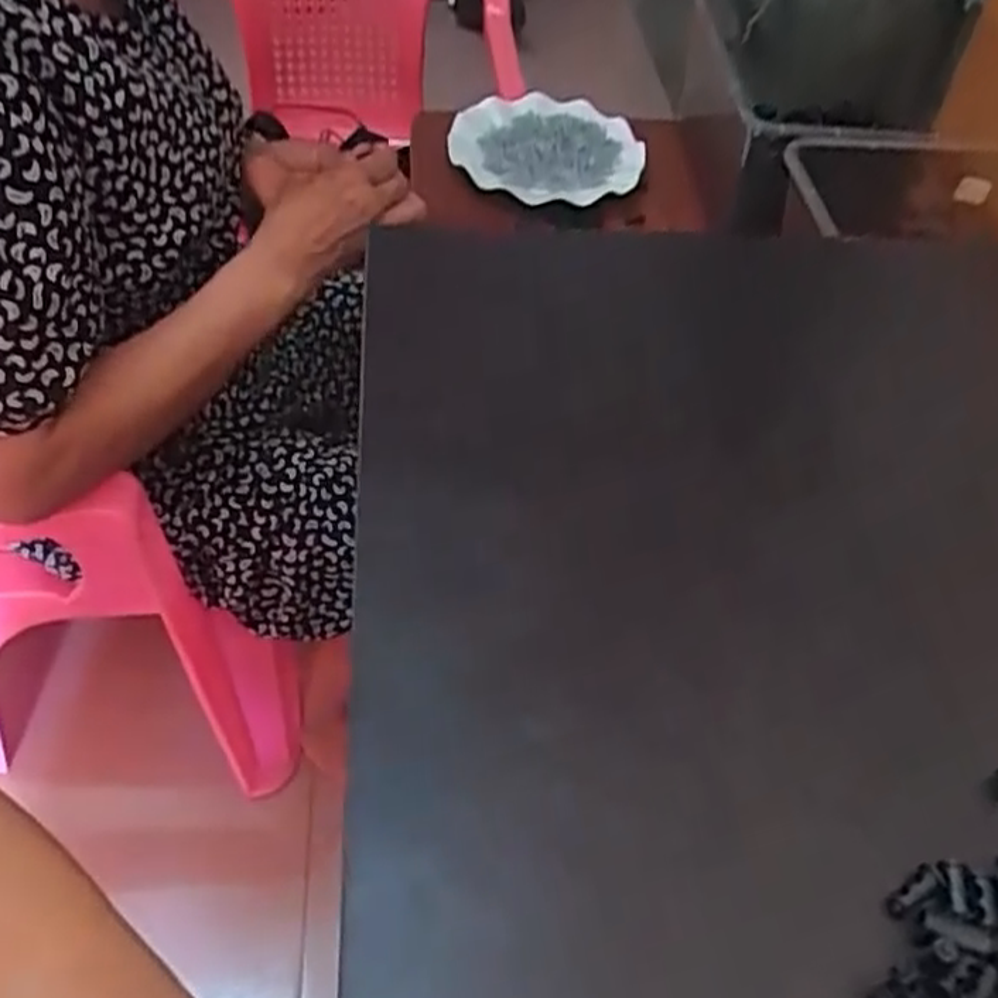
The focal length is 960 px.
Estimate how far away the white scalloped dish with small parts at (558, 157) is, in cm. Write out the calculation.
Endpoints: (447, 147), (646, 152)
Physical span ~ 19.9 cm
Span in pixels = sqrt((646 - 447)**2 + (152 - 147)**2) = 199 px
Distance = focal length * physical span / span in pixels = 960 * 19.9 / 199 = 96.0 cm
